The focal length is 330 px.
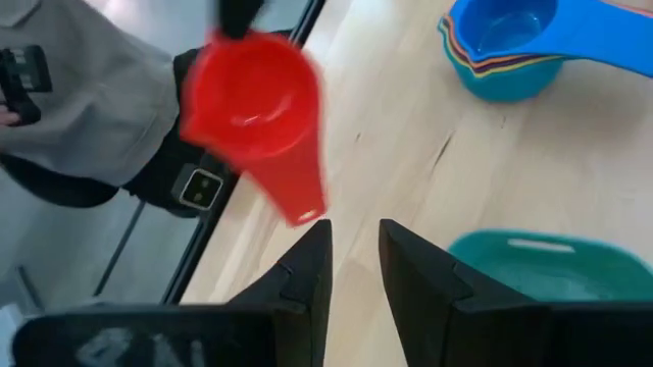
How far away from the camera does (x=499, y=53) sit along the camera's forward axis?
21.8 cm

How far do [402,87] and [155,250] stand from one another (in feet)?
5.829

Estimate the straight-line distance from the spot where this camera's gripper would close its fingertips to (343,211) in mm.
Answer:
215

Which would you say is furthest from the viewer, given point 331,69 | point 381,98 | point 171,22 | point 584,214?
point 171,22

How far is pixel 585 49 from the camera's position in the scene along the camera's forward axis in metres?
0.193

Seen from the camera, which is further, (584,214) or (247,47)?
(584,214)

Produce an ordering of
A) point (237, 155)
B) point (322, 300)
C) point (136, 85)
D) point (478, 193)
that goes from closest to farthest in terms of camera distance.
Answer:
point (322, 300) < point (237, 155) < point (478, 193) < point (136, 85)

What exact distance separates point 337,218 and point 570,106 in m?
0.213

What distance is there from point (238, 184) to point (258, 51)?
297 millimetres

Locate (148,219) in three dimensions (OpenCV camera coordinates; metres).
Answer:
(-1.013, 0.212, 1.856)

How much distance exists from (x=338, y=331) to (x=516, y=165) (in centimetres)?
20.3

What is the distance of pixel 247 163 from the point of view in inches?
6.40

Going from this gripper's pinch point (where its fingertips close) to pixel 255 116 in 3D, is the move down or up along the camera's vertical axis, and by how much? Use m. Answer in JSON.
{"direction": "up", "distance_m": 0.051}

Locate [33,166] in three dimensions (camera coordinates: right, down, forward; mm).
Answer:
(-584, -31, 647)

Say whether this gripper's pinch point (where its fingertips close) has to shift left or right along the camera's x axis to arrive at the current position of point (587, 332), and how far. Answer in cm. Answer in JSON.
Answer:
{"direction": "right", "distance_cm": 1.7}

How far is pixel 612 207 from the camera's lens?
215mm

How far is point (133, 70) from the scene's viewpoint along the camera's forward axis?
0.628 metres

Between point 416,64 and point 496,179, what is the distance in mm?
144

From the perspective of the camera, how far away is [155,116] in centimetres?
66.8

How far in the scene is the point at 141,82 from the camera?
0.642m

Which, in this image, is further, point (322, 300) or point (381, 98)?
point (381, 98)

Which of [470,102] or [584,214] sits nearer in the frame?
[584,214]

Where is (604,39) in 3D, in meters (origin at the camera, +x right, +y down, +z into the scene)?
(0.162, -0.083, 0.190)

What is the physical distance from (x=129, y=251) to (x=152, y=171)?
146.3 centimetres

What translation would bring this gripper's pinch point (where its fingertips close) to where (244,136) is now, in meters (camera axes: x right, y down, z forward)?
(-0.051, -0.041, 0.052)

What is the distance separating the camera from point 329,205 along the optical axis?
0.334 meters

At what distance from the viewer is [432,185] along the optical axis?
28.5 cm
